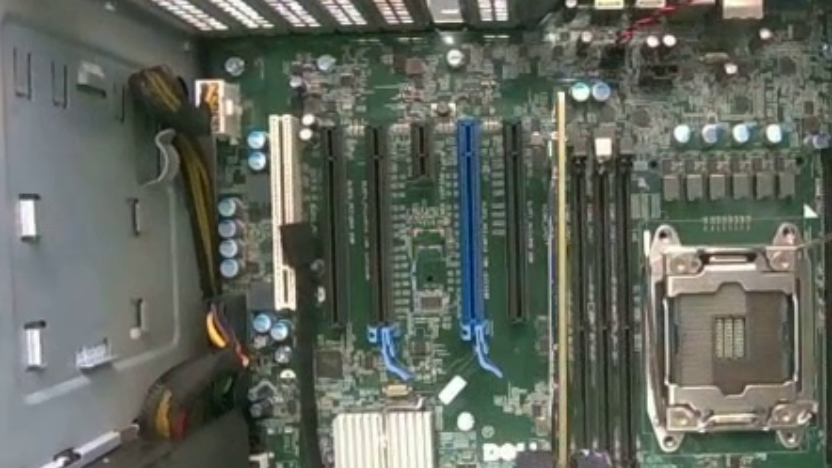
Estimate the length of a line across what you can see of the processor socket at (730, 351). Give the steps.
Actual size ≈ 8.3 cm
Edges: (729, 249), (732, 432)
Size in the image = √((732 - 729)² + (432 - 249)²) = 183 px
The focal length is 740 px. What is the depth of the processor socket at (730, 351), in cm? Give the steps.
Depth = focal length × actual size / size in the image = 740 × 8.3 / 183 = 33.6 cm
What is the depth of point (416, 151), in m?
0.328
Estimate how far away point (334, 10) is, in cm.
30.2
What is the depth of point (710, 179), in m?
0.330
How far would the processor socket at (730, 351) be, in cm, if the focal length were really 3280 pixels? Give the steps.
Depth = focal length × actual size / size in the image = 3280 × 8.3 / 183 = 148.8 cm
